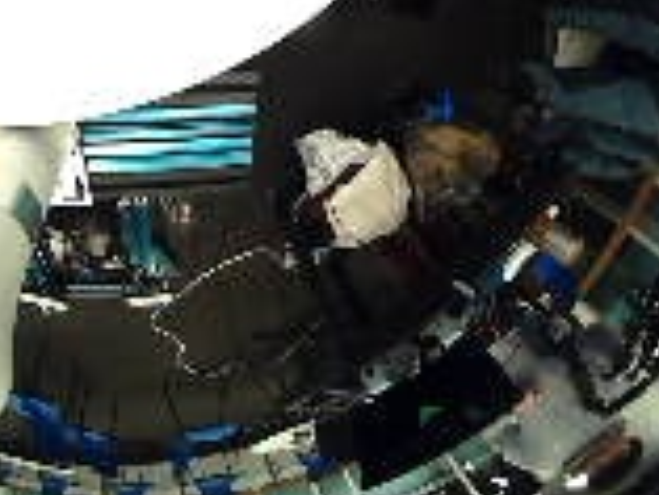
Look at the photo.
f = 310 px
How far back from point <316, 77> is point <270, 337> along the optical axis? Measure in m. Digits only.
1.4
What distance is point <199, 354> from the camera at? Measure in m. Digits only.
2.3
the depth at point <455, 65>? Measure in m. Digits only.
1.4
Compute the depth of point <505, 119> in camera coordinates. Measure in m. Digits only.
1.9
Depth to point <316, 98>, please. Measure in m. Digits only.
1.1
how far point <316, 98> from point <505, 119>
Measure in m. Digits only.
1.5
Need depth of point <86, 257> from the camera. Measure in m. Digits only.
0.6
